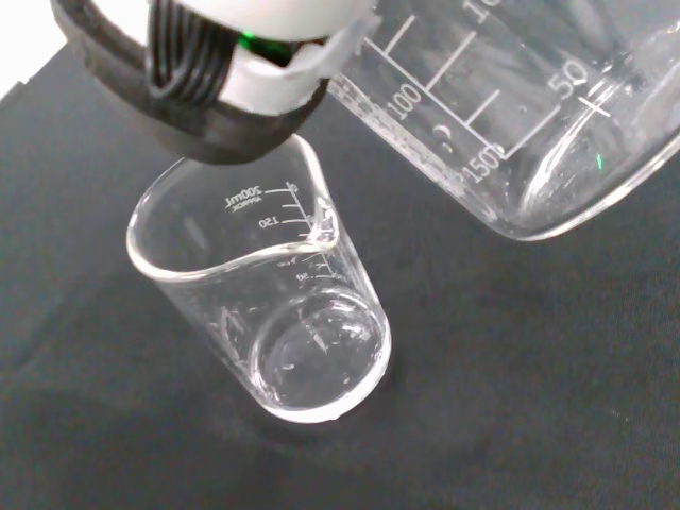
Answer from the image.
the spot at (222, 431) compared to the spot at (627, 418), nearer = the spot at (627, 418)
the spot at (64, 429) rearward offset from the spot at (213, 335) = 78 mm
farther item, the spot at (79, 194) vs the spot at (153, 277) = the spot at (79, 194)
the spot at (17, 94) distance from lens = 563 mm
